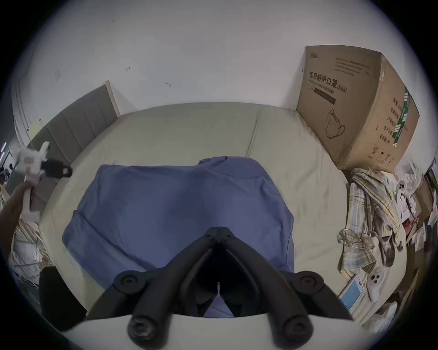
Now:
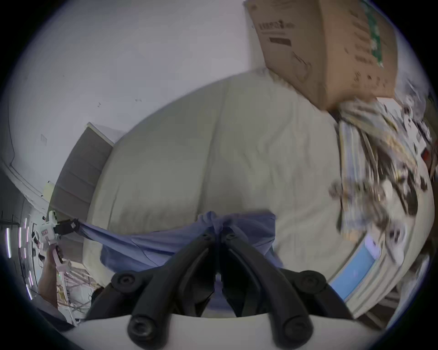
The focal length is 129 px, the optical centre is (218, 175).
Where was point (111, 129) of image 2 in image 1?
[124, 99]
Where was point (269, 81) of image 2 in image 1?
[299, 125]
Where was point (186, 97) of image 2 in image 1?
[216, 104]
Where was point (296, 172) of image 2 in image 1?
[316, 215]
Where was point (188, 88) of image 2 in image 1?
[220, 97]
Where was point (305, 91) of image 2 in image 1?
[329, 148]
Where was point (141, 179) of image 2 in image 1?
[146, 165]
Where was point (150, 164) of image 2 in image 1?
[163, 154]
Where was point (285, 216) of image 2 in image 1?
[303, 250]
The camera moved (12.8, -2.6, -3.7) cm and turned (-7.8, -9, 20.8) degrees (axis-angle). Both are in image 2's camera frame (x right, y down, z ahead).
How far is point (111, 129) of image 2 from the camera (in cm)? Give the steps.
Match in image 1: (124, 99)
Lens distortion: too large to triangulate
Estimated depth ≈ 90.4 cm
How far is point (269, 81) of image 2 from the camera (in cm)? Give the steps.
Match in image 1: (299, 125)
Lens distortion: too large to triangulate
Estimated depth ≈ 50.2 cm
